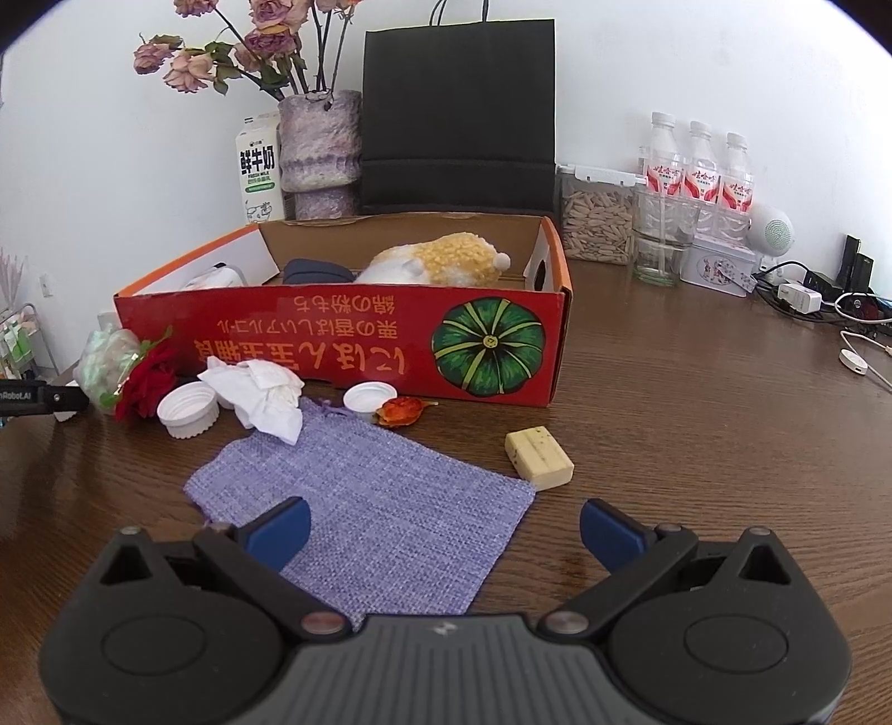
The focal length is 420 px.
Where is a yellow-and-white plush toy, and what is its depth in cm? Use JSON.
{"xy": [456, 260], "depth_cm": 28.7}
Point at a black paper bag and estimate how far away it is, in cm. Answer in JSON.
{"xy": [456, 101], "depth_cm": 41.5}
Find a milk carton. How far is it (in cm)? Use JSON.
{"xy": [258, 139], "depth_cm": 48.9}
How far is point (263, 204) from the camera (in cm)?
55.0
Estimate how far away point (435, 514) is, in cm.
16.7
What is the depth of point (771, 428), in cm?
21.1
